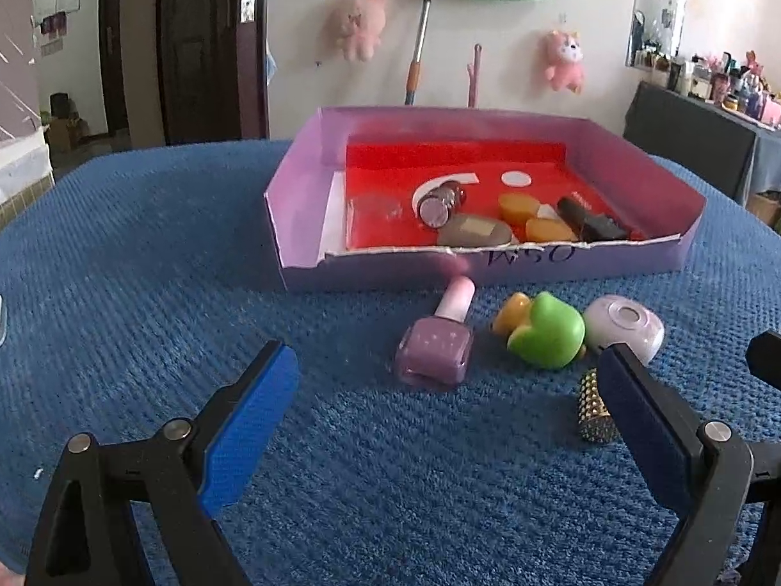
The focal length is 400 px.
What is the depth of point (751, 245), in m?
0.348
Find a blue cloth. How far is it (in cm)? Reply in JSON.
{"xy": [396, 523], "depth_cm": 12.5}
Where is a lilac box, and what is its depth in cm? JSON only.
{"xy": [627, 173], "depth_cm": 36.7}
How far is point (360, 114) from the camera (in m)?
0.398
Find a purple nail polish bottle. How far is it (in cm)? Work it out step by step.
Location: (432, 355)
Edge pixels: (412, 325), (472, 339)
Size in the image = √((472 − 412)² + (339 − 325)²) = 62 px
Physical size ≈ 3.1 cm
Depth = focal length × physical size / size in the image = 400 × 3.1 / 62 = 20.0 cm
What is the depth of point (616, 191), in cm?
38.8
